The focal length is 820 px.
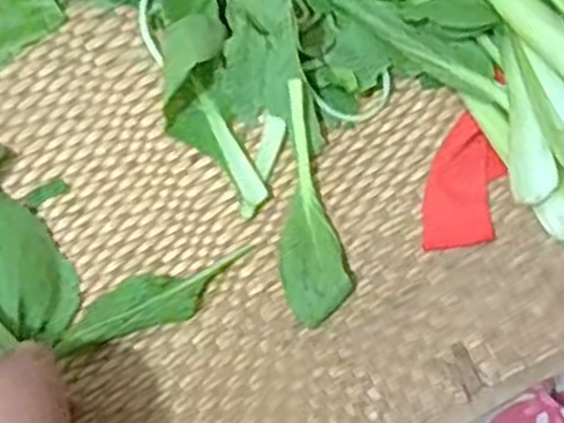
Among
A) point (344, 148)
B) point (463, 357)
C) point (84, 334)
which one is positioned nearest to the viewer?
point (463, 357)

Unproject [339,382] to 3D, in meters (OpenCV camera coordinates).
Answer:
(0.030, 0.088, 0.419)

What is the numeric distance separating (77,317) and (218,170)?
12.2 cm

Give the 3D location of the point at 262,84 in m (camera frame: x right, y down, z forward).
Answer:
(-0.012, -0.080, 0.518)

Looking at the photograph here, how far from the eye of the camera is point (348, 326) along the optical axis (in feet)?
1.457

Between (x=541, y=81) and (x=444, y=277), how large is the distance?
0.394 ft

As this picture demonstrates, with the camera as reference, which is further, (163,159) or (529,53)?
(163,159)

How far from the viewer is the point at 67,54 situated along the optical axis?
0.562 meters

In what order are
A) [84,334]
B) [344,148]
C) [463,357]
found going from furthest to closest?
[344,148] → [84,334] → [463,357]

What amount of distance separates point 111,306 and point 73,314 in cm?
2.8

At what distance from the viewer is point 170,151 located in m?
0.521

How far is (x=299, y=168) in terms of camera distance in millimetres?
492

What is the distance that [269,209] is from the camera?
0.494 meters

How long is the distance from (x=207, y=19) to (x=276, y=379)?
234mm

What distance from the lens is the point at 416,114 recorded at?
51.3 centimetres

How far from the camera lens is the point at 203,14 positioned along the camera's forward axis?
52.3 centimetres

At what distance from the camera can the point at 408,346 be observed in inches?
16.65

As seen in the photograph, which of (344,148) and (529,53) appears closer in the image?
(529,53)

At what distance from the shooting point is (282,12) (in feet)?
1.627

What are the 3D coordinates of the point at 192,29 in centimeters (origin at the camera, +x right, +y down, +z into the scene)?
(-5.6, -11.4, 51.3)

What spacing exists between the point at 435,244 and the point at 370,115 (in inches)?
4.14

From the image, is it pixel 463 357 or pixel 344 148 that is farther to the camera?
pixel 344 148

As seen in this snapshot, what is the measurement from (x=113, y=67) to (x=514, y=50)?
0.263 m
